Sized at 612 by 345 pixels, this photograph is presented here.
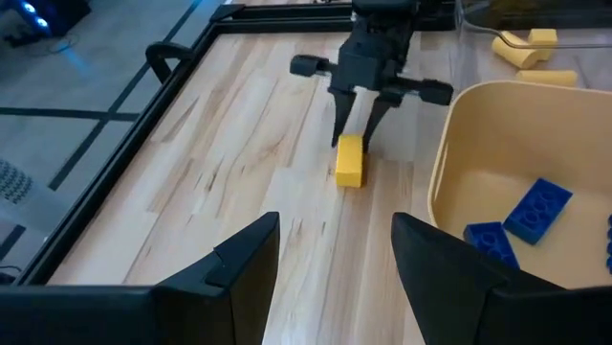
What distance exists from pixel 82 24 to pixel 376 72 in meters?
3.926

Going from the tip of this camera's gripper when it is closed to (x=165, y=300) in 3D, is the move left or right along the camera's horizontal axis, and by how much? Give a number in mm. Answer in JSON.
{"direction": "left", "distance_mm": 27}

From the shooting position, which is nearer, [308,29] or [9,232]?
[308,29]

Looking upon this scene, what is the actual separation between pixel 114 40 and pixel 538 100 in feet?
11.115

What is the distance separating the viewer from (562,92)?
10.43 inches

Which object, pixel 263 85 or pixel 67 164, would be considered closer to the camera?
pixel 263 85

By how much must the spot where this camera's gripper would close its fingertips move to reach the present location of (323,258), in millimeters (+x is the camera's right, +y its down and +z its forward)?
(6, 70, 223)

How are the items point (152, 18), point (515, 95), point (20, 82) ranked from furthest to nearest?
1. point (152, 18)
2. point (20, 82)
3. point (515, 95)

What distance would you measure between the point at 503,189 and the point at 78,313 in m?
0.388

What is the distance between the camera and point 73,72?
254.4 cm

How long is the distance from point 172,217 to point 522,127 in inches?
15.98

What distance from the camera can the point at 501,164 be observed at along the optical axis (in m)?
0.335

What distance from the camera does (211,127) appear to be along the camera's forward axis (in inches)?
19.01

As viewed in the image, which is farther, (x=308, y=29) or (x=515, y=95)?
(x=308, y=29)

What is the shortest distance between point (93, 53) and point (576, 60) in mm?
3337

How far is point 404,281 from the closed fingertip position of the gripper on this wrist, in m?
0.028

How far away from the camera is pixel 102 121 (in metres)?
2.079

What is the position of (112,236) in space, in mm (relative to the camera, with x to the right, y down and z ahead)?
(-249, 77, 389)

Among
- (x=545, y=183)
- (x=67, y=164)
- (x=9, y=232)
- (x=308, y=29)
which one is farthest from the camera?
(x=67, y=164)

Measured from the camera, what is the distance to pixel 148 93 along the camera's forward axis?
7.200 ft

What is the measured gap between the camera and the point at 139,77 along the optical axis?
235.0 centimetres

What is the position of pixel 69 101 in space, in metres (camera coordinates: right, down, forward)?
(-1.789, -0.555, 2.290)

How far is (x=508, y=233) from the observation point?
1.026ft

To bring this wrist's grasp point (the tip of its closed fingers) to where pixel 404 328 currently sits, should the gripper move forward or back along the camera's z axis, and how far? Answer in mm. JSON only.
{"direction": "forward", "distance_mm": 173}

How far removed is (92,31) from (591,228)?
3.859 m

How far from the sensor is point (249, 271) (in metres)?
0.070

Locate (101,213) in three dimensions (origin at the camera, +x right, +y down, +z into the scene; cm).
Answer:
(-27.9, 5.1, 41.4)
